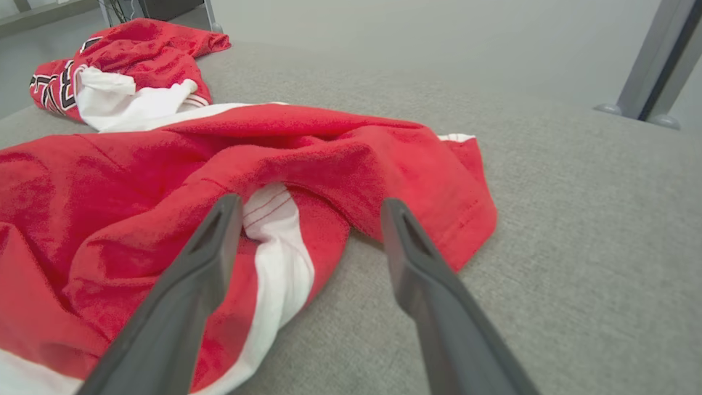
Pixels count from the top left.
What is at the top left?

It's a bunched-up piece of red and white fabric with black markings.

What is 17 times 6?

102

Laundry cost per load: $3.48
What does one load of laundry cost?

$3.48

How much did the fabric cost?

I can't tell its cost from the photo.

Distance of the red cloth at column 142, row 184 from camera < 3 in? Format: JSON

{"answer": false}

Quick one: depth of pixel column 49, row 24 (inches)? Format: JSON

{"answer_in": 81.6}

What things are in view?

Red and white fabric, gray surface, gripper fingers, metal posts

